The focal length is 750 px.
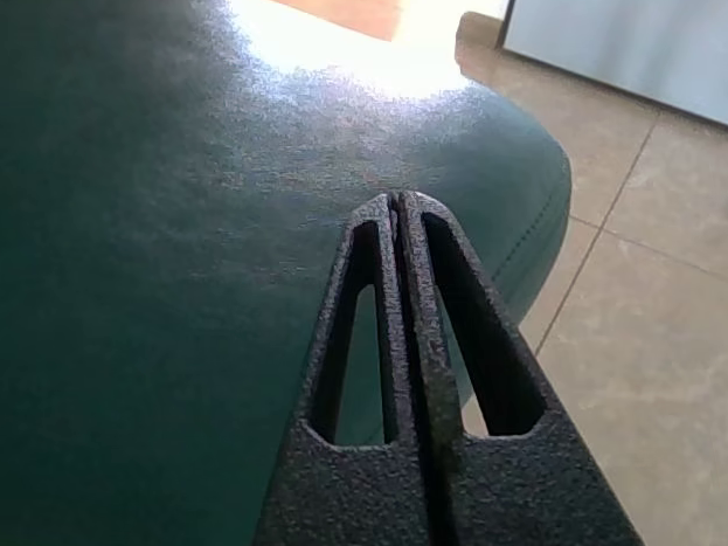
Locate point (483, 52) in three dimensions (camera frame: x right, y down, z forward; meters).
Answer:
(0.288, -0.533, 1.807)

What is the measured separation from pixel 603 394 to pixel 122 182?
92.0 cm

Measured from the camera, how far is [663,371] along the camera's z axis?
1.111 metres

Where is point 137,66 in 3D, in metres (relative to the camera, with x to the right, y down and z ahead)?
(-0.100, -0.091, 0.327)

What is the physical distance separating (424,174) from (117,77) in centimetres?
13.9

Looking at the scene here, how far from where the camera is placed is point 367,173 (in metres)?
0.286

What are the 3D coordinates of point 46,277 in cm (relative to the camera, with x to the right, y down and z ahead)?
(-9.8, 0.1, 22.9)

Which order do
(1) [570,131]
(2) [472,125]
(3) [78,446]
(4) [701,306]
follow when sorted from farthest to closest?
1. (1) [570,131]
2. (4) [701,306]
3. (2) [472,125]
4. (3) [78,446]

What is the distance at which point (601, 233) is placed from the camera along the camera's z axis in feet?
4.420

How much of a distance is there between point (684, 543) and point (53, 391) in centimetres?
88.9

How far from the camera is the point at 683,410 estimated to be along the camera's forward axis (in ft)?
3.485

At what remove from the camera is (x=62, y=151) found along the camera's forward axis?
0.901 ft

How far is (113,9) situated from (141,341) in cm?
22.6

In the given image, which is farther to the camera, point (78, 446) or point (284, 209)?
point (284, 209)

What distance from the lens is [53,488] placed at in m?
0.186

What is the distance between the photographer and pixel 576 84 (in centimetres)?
176.0

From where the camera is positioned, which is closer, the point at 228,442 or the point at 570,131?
the point at 228,442

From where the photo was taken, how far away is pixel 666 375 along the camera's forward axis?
1.108 meters

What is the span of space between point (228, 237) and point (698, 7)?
1.588m

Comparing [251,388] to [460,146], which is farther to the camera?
[460,146]

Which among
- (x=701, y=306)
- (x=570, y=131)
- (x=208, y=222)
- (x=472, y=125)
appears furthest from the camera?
(x=570, y=131)

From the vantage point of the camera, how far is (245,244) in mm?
250
